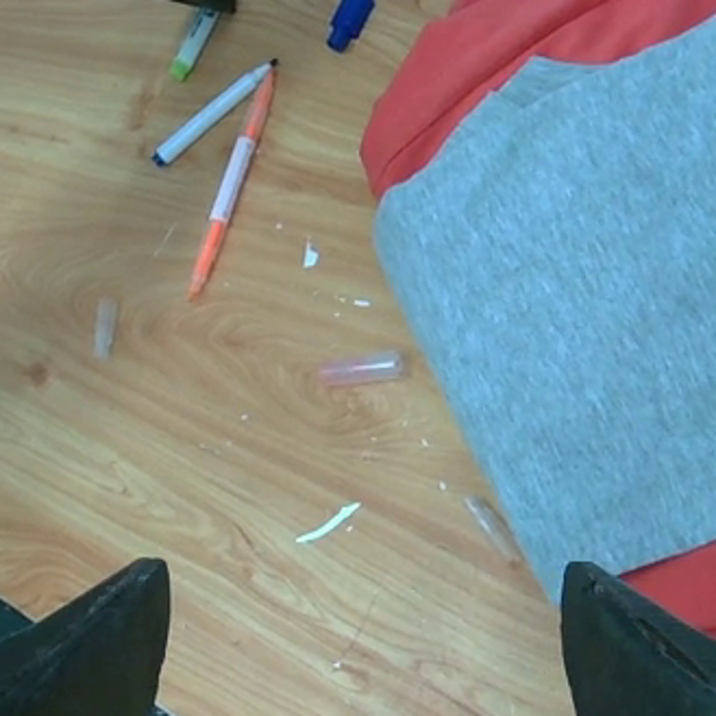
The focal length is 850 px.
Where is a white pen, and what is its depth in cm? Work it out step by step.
Position in the image: (242, 88)
Endpoints: (155, 162), (274, 59)
Size in the image = √((274 − 155)² + (162 − 59)²) = 157 px
Real size ≈ 8.6 cm
Distance from the camera = focal length × real size / size in the image = 850 × 8.6 / 157 = 46.6 cm
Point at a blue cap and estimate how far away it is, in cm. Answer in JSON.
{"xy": [349, 16], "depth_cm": 43.8}
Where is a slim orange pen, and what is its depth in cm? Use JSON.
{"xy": [242, 153], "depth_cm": 44.6}
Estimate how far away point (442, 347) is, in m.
0.349
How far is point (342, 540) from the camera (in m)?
0.375
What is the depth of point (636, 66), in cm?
33.7
